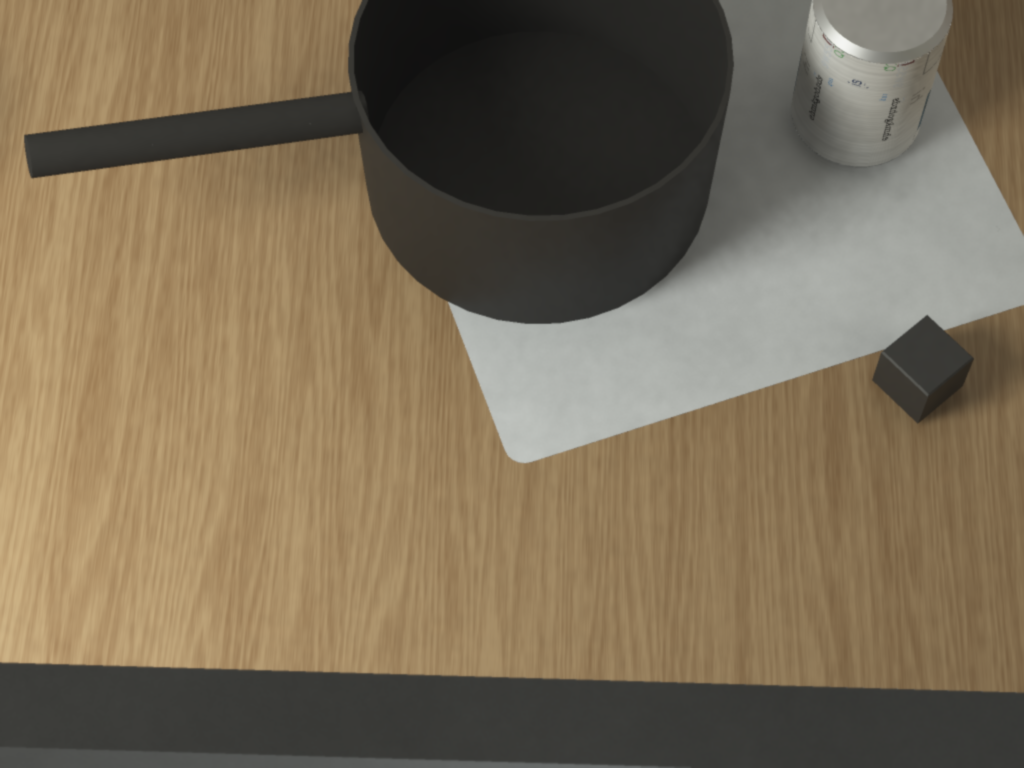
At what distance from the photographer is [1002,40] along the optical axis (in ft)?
4.240

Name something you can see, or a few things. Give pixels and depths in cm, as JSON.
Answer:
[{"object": "pot", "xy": [497, 143], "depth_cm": 125.5}]

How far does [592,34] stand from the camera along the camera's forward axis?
4.209 feet

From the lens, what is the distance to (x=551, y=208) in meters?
1.236

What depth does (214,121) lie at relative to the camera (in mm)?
1114

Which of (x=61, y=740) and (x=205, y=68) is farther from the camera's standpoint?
(x=205, y=68)

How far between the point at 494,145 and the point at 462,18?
0.076 m

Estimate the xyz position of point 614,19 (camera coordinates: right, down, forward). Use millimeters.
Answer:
(58, -207, 1262)

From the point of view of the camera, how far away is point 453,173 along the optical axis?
1.247 meters

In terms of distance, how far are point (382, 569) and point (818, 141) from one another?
0.346m

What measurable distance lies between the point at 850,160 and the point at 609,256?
176 mm

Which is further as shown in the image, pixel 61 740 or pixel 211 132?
pixel 211 132

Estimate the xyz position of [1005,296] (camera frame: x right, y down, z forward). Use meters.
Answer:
(0.271, -0.048, 1.216)

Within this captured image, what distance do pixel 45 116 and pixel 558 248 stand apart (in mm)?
332

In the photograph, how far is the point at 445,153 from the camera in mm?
1252

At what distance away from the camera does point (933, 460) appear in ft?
3.847

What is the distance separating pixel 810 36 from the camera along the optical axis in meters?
1.188

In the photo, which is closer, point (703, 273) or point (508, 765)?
point (508, 765)
